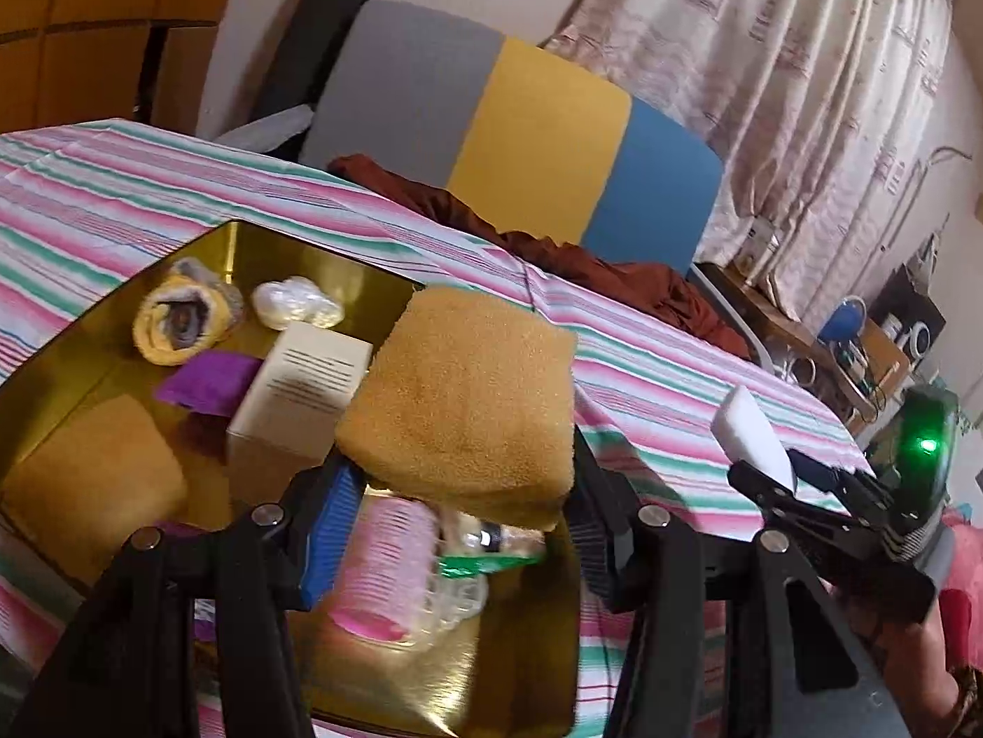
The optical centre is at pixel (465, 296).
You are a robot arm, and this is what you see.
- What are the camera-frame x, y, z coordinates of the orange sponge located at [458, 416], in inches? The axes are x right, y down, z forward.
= (0.0, 0.9, 4.1)
